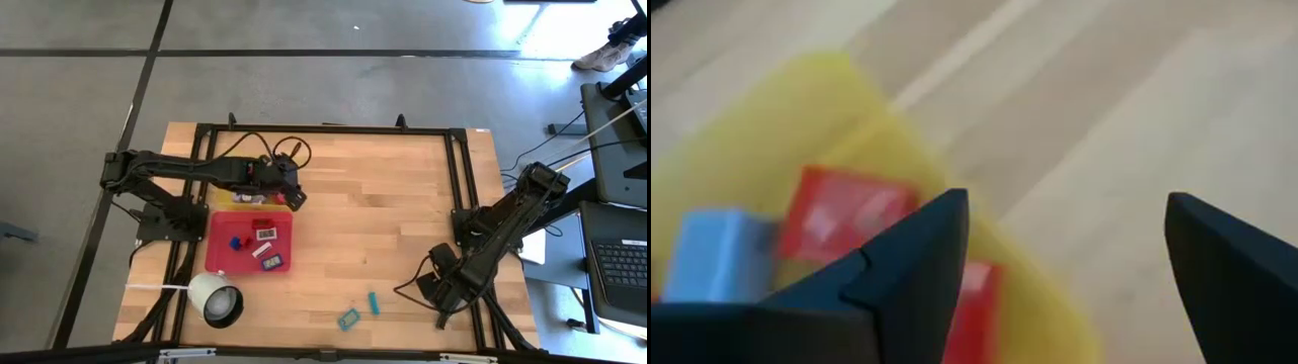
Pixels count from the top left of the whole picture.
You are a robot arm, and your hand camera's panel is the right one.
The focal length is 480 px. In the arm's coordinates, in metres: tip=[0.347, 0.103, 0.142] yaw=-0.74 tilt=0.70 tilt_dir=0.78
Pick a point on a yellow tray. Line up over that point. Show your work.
Yellow tray: pixel (778, 152)
Going straight down, the gripper lands at: (1028, 265)
Offset right in the image ≈ -0.140 m
Offset up in the image ≈ 0.060 m
Image right, in the arm's axes = (cos(yaw), sin(yaw)) = (cos(-0.74), sin(-0.74)) = (0.738, -0.674)
Image up, in the arm's axes = (-sin(yaw), cos(yaw)) = (0.674, 0.738)
Move = offset right × image right + offset up × image up = -0.140 × (0.738, -0.674) + 0.060 × (0.674, 0.738) = (-0.063, 0.139) m
Target = tip + move = (0.347, 0.103) + (-0.063, 0.139) = (0.284, 0.242) m
Length of the move = √((-0.063)² + 0.139²) = 0.153 m
Lined up before the move (within 0.02 m)? 0.153 ≥ 0.02, so no
